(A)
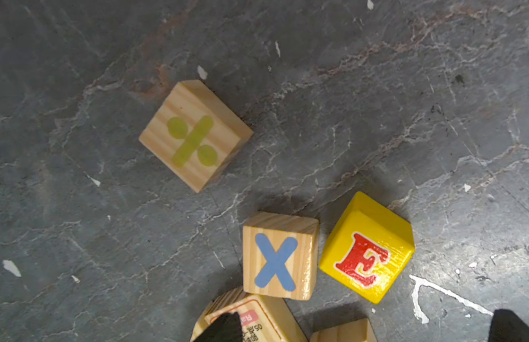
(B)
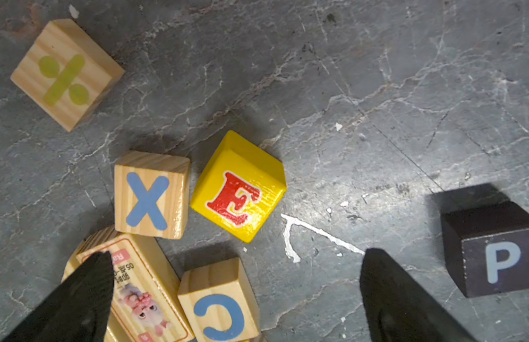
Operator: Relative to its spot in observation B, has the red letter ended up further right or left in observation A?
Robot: right
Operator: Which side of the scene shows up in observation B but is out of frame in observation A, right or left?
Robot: right
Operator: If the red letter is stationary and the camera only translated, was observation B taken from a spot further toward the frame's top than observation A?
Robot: no
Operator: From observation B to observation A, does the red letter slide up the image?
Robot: no
